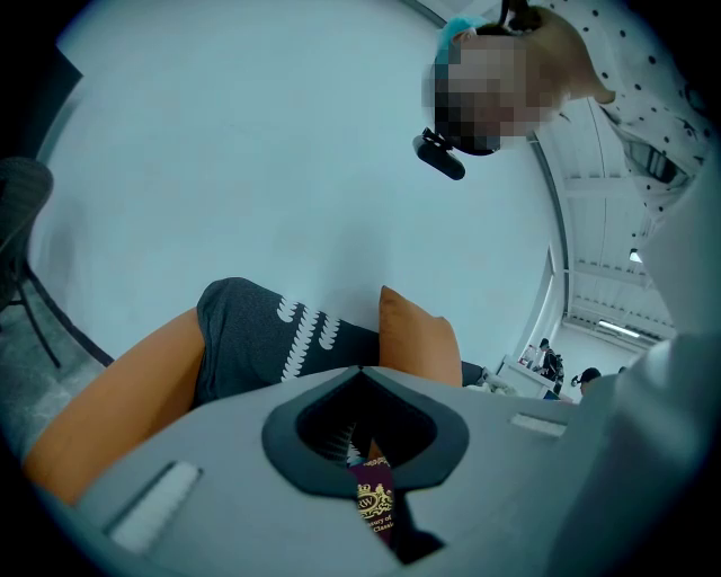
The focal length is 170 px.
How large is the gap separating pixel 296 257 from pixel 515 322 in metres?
1.669

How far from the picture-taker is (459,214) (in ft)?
2.080

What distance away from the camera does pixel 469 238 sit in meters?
0.683

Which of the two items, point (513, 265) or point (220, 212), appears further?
point (513, 265)

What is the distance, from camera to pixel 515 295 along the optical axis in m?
1.007

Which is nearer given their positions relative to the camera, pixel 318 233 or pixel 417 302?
pixel 318 233

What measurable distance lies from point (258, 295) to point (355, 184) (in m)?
0.413

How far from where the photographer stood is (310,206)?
1.414ft

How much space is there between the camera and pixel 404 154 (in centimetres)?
49.4

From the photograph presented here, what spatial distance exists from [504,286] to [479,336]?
1.194ft

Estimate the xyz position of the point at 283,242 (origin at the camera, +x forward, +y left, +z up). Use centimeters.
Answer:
(42.5, 20.2, 11.8)

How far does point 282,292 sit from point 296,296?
0.043 m

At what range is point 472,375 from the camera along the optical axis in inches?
32.03

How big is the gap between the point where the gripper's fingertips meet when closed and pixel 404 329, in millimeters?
338

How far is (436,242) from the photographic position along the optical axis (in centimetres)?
61.3

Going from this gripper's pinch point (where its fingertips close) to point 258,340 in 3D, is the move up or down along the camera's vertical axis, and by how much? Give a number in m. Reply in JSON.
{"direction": "down", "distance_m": 0.076}

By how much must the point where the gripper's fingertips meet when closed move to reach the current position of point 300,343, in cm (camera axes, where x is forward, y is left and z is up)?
(30.2, 15.9, -9.1)

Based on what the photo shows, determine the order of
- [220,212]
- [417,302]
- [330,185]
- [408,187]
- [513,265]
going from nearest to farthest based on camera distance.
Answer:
[220,212], [330,185], [408,187], [417,302], [513,265]

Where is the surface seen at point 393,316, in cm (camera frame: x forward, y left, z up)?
(44.9, -9.3, -7.9)

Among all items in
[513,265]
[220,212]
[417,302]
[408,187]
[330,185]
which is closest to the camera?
[220,212]

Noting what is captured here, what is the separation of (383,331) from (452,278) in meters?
0.440

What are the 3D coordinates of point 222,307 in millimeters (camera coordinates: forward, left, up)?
(328, 313, -46)

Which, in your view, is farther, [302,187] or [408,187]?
[408,187]

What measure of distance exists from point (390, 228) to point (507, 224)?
2.821 ft

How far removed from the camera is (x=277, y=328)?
0.390 meters

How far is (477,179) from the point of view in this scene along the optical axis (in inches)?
25.26

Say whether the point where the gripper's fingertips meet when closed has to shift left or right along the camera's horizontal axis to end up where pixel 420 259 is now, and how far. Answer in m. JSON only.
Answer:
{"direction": "right", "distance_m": 0.219}
